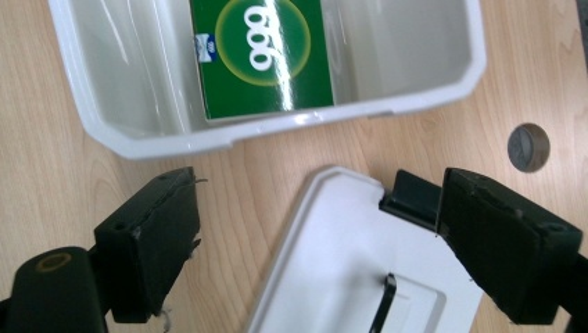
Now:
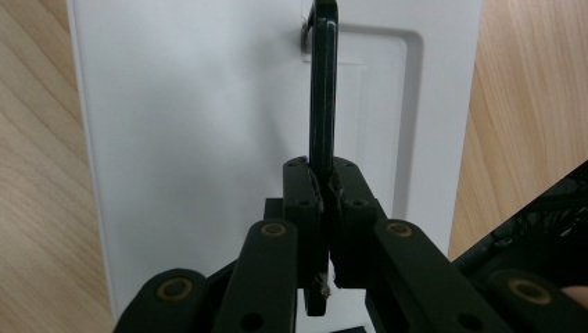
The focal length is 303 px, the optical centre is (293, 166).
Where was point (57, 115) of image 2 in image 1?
[243, 272]
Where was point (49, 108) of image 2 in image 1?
[241, 267]
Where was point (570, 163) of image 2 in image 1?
out of view
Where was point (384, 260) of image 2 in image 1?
on the gripper
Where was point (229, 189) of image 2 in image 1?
out of view
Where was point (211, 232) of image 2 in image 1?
out of view
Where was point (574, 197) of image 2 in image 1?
out of view
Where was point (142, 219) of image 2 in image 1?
out of view
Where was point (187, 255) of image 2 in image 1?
out of view
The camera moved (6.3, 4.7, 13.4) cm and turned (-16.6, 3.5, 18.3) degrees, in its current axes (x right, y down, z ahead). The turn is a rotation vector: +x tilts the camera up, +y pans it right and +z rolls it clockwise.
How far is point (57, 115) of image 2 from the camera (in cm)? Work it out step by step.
In image 1: (243, 272)
Lens distortion: small
Without the rotation = (243, 272) rotated by (16.6, -3.5, -18.3) degrees = (248, 194)
Shift in x = 248 - 57 = 191 px
Pixels from centre = 248 - 293 = -45 px
Depth = (focal length * move right - pixels from centre * move ahead) / shift = (303 * 6.3 - (-45) * 13.4) / 191 = (1908.9 - (-603)) / 191 = 2511.9 / 191 = 13.2 cm
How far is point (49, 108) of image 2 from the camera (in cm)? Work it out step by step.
In image 1: (241, 267)
Lens distortion: small
Without the rotation = (241, 267) rotated by (16.6, -3.5, -18.3) degrees = (245, 191)
Shift in x = 245 - 49 = 196 px
Pixels from centre = 245 - 293 = -48 px
Depth = (focal length * move right - pixels from centre * move ahead) / shift = (303 * 6.3 - (-48) * 13.4) / 196 = (1908.9 - (-643.2)) / 196 = 2552.1 / 196 = 13.0 cm
